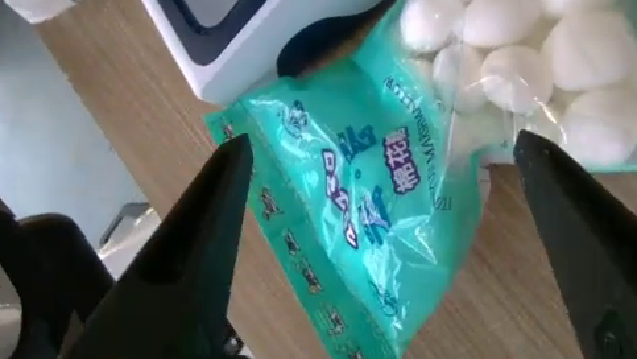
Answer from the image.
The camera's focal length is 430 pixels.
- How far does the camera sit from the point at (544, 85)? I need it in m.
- Around 0.136 metres
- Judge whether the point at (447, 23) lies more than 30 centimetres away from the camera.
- No
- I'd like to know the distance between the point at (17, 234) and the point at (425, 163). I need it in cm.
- Around 45.0 centimetres
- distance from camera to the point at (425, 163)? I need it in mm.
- Around 164 millimetres
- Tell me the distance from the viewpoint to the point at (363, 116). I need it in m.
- Around 0.180 metres
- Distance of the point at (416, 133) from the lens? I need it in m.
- Around 0.169 metres
